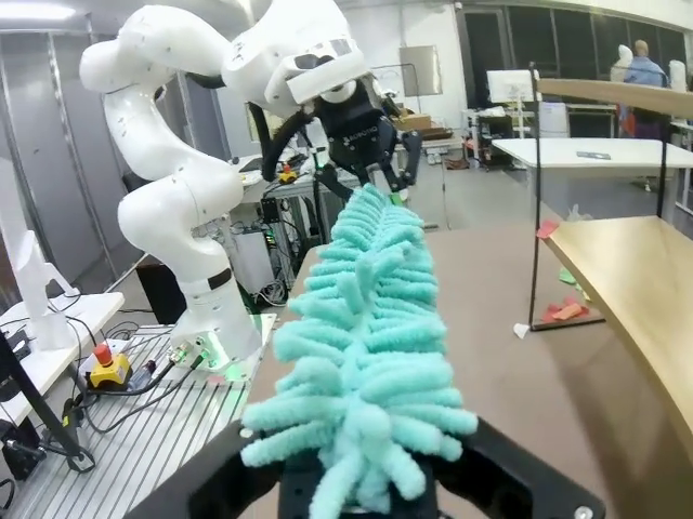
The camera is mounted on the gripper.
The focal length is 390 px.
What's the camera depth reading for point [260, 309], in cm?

245 cm.

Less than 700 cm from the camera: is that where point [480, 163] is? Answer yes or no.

Yes.

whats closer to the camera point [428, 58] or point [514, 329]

Point [514, 329].

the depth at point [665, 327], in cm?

24 cm.

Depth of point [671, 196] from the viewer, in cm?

170 cm.

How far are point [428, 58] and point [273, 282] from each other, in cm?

488 cm.

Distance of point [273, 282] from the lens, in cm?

253 cm.

